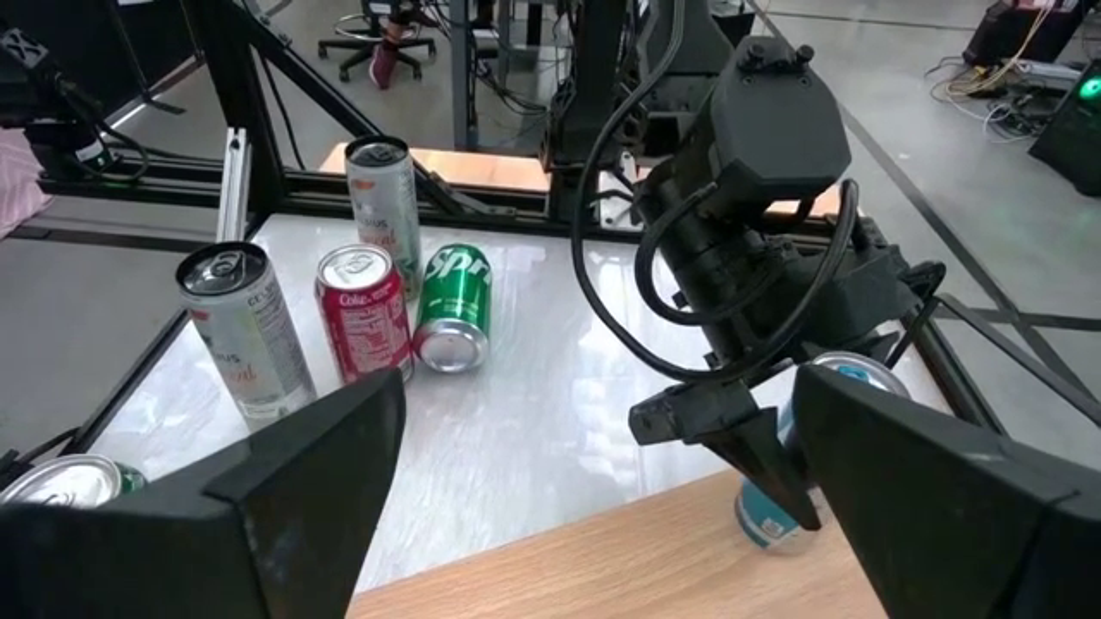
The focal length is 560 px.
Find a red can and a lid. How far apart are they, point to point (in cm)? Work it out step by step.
Red can: pixel (362, 298), depth ~ 41.1 cm
Lid: pixel (356, 265), depth ~ 42.6 cm
Difference across the image ~ 2.7 cm
Depth difference = 42.6 - 41.1 = 1.5 cm
Distance = sqrt(difference across the image**2 + depth difference**2) = sqrt(2.7**2 + 1.5**2) = 3.1 cm
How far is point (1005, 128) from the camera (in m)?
3.34
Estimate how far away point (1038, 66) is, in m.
3.33
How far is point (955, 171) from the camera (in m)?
2.88
